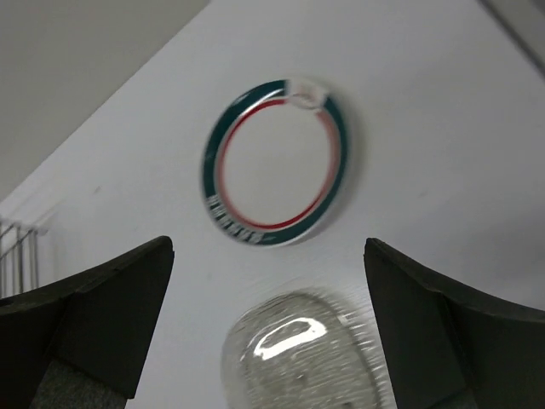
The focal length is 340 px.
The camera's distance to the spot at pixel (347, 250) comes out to 29 centimetres.
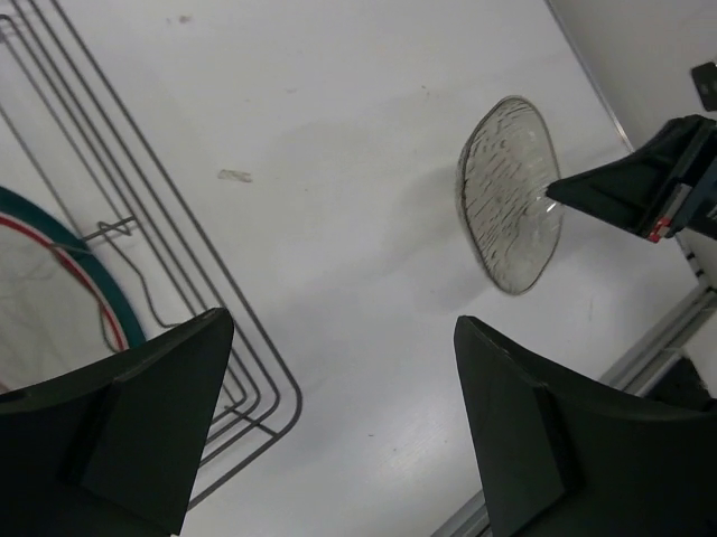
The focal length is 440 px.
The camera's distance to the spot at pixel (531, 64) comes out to 61 centimetres.
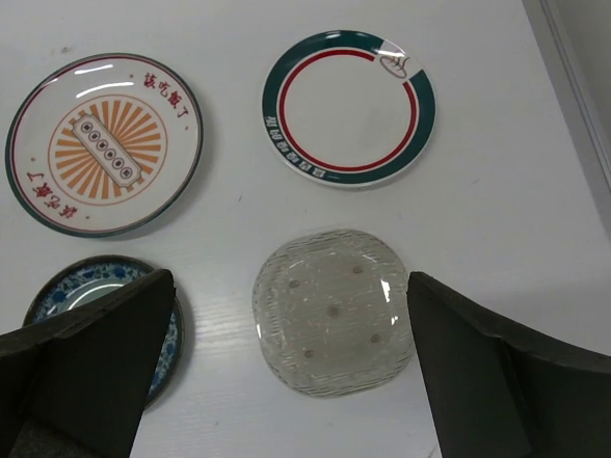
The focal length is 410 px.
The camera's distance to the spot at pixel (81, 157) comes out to 42 centimetres.
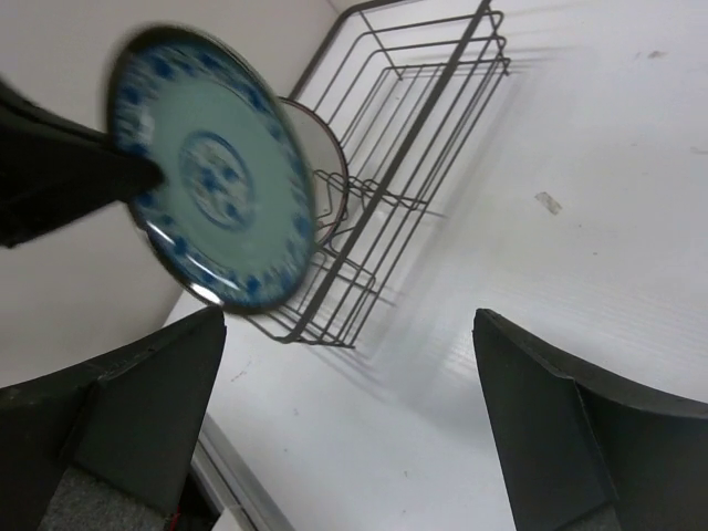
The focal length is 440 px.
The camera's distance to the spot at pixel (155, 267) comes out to 74 centimetres.
